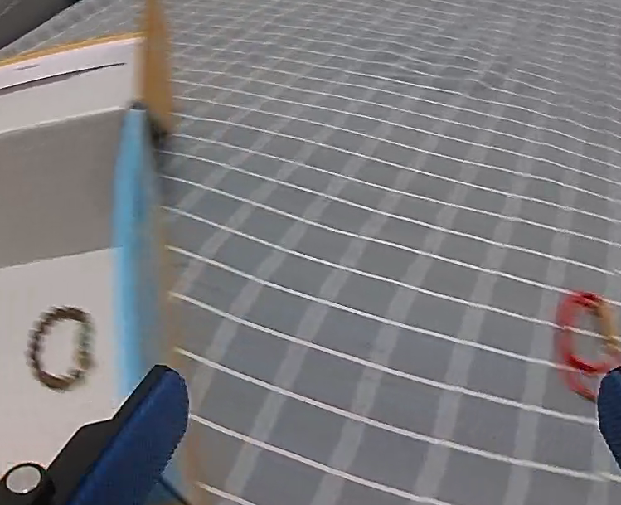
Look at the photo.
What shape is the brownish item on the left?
An oval ring
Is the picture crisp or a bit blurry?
A bit blurry
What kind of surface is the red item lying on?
It is lying on grey fabric with a pattern of pale lines.
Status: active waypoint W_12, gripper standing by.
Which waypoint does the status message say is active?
The active waypoint is W_12.
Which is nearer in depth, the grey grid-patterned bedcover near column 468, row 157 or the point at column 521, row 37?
The grey grid-patterned bedcover near column 468, row 157
